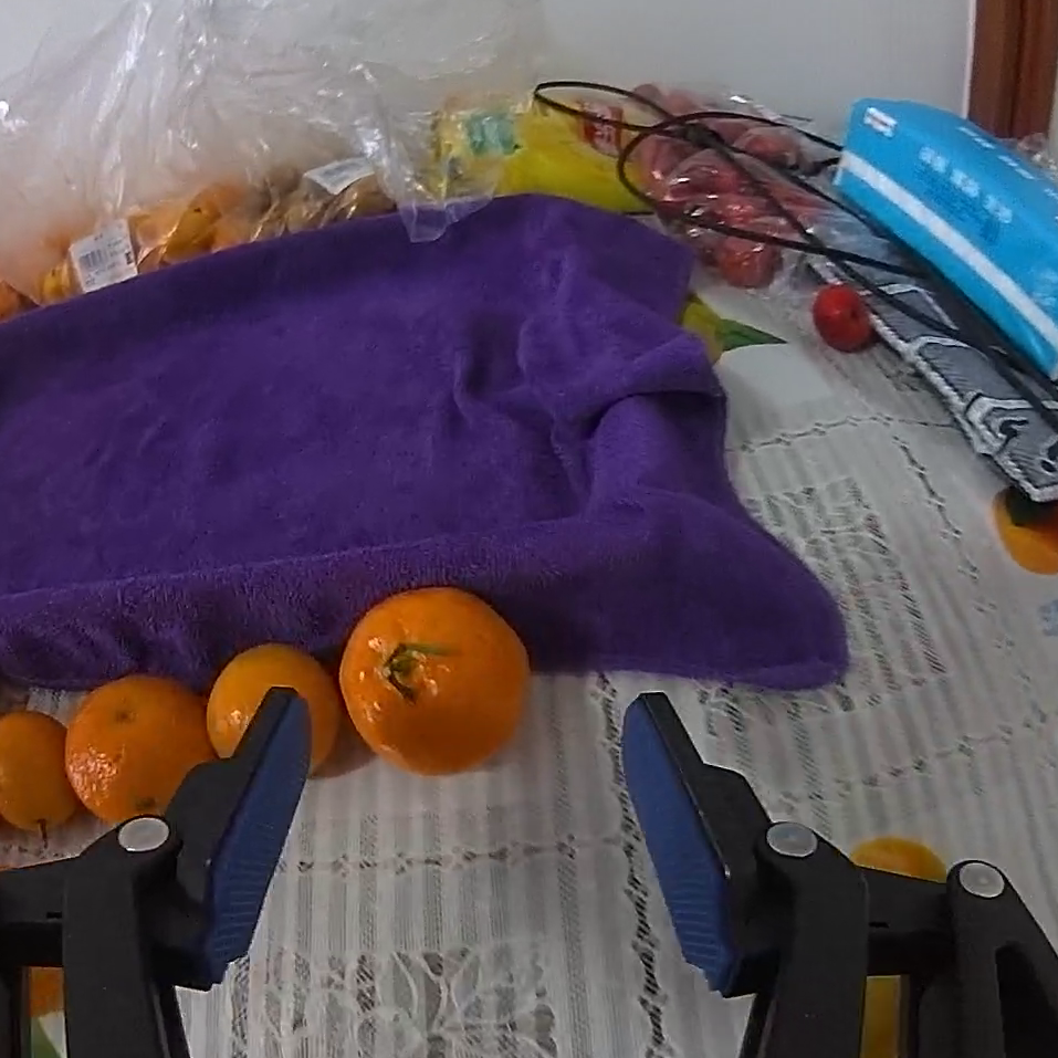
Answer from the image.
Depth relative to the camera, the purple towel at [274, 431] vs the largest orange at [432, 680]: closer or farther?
farther
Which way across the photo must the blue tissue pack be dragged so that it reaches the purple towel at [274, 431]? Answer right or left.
left
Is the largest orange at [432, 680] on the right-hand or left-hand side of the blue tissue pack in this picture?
left
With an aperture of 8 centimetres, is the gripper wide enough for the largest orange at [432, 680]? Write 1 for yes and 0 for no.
1
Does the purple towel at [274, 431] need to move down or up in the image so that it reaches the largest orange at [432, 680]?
down
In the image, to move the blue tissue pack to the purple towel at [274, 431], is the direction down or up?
down
